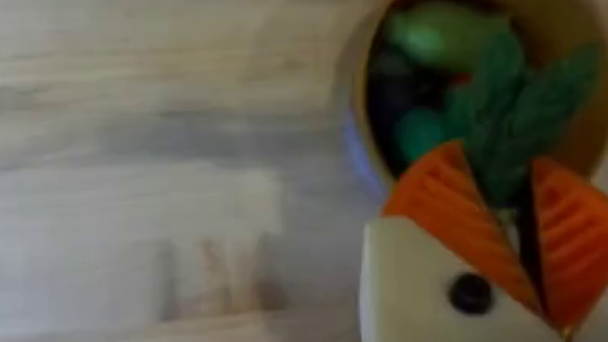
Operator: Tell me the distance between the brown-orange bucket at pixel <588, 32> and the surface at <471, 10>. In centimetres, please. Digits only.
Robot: 6.4
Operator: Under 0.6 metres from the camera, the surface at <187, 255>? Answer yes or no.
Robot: yes
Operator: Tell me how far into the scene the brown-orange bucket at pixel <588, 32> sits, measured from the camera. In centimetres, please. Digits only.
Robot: 29.9
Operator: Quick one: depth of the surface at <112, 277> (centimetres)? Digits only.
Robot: 35.2
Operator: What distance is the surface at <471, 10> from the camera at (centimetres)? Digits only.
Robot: 32.5
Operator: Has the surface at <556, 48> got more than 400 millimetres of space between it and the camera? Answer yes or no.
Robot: no
